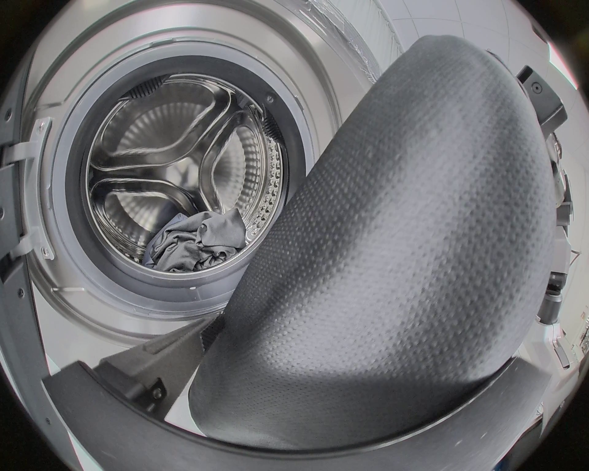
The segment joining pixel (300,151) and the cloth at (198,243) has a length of 229 mm.
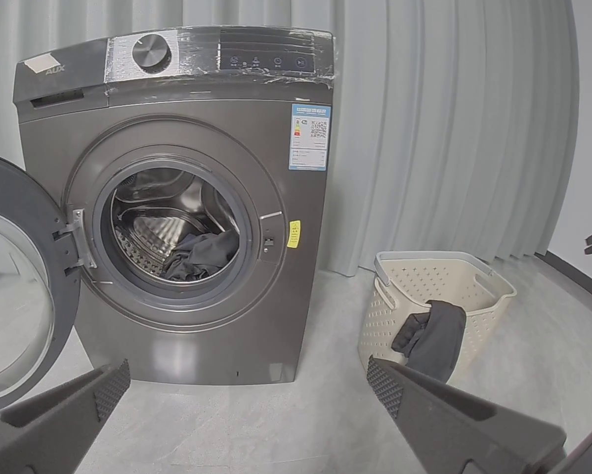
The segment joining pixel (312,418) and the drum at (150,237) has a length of 725 mm.
